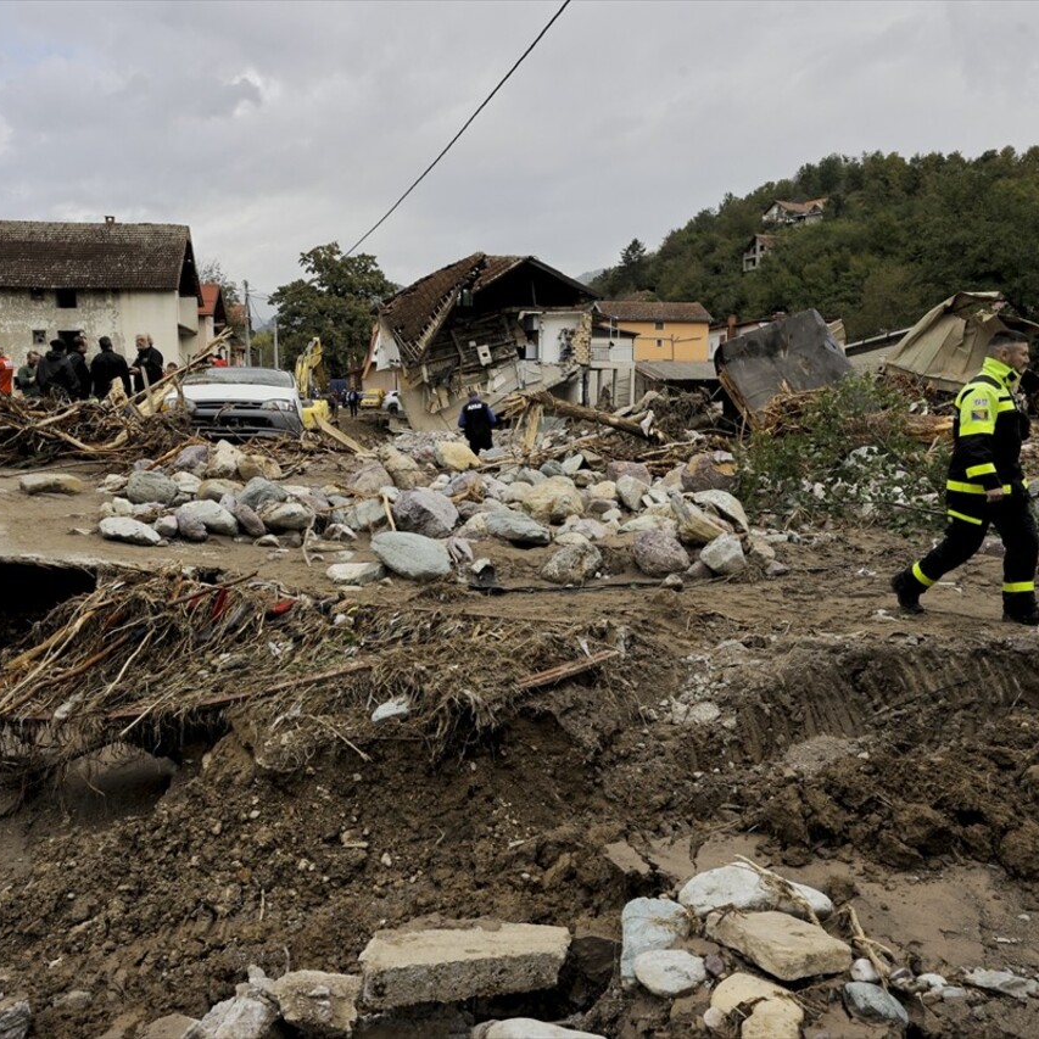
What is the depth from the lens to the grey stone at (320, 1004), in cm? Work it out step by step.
Edge pixels: (267, 988), (361, 988)
Actual size across the line of sight ~ 27.5 cm
Apparent size = 361 - 267 = 94 px
Focal length ~ 900 px
Depth = focal length * actual size / apparent size = 900 * 27.5 / 94 = 263.3 cm
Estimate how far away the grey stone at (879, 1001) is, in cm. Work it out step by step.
Edge pixels: (842, 995), (907, 1011)
Actual size across the line of sight ~ 16.2 cm
Apparent size = sqrt((907 - 842)**2 + (1011 - 995)**2) = 67 px
Depth = focal length * actual size / apparent size = 900 * 16.2 / 67 = 217.6 cm
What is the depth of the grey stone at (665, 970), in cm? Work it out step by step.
Edge pixels: (633, 973), (707, 973)
Actual size across the line of sight ~ 19.5 cm
Apparent size = 707 - 633 = 74 px
Depth = focal length * actual size / apparent size = 900 * 19.5 / 74 = 237.2 cm
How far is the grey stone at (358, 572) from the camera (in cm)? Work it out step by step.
Edge pixels: (325, 574), (384, 572)
Actual size across the line of sight ~ 36.7 cm
Apparent size = sqrt((384 - 325)**2 + (574 - 572)**2) = 59 px
Depth = focal length * actual size / apparent size = 900 * 36.7 / 59 = 559.8 cm
